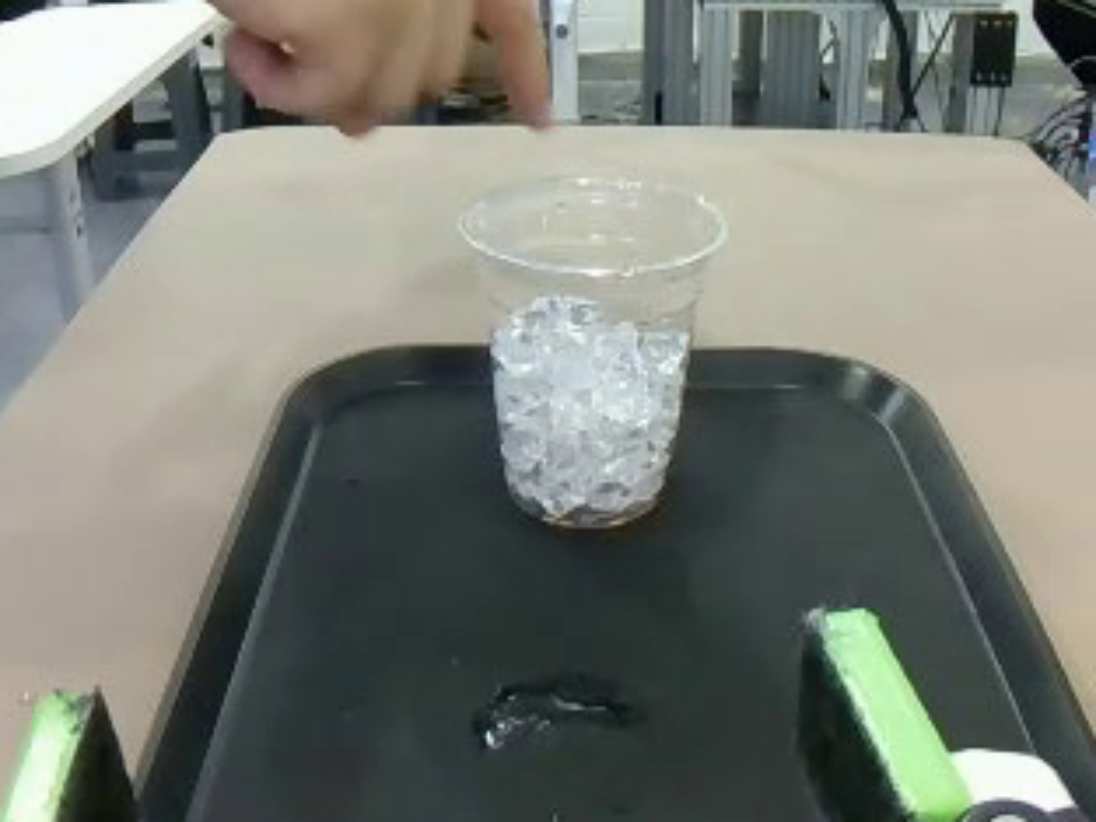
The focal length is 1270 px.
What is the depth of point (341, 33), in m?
0.347
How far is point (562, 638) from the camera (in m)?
0.395
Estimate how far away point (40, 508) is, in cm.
47.5
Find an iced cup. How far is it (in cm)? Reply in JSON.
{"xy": [614, 344], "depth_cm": 39.9}
